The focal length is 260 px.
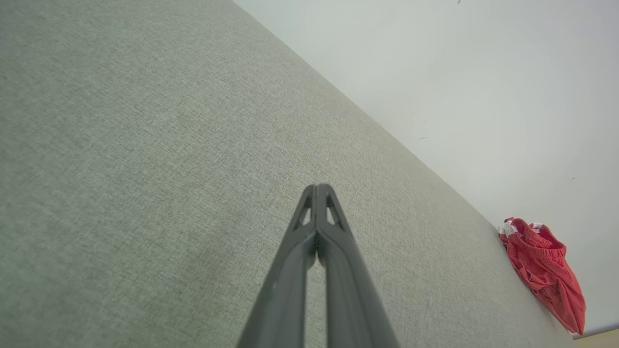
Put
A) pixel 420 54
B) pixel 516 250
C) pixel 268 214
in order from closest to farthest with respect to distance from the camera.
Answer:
1. pixel 268 214
2. pixel 516 250
3. pixel 420 54

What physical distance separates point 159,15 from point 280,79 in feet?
0.419

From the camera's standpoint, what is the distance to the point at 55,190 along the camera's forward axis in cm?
11.7

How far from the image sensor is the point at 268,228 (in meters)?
0.170

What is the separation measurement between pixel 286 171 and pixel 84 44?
0.542ft

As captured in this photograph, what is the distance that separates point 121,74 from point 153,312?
0.152 meters

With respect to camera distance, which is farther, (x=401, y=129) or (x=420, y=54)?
(x=401, y=129)

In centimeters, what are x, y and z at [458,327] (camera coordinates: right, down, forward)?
(13.6, 14.2, 23.2)

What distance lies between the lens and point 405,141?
62.7 centimetres

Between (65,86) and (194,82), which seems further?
(194,82)

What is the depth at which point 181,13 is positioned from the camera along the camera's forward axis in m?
0.252

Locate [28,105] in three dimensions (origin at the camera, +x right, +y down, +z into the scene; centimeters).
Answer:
(-14.9, -3.6, 12.6)

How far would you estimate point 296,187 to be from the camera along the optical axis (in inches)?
7.97

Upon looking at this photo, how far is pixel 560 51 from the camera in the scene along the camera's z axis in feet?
1.539

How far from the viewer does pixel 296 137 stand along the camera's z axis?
238 millimetres

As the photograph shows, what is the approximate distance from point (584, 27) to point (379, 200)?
576 millimetres

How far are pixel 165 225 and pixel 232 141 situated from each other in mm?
77

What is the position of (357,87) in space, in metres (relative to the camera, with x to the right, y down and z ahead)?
(0.106, -0.196, 0.568)

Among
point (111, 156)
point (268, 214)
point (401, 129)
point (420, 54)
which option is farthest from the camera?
point (401, 129)

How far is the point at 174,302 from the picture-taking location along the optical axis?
0.124 meters

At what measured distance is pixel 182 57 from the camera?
21.1 centimetres

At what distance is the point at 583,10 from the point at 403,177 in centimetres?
50.3

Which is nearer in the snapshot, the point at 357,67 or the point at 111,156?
the point at 111,156
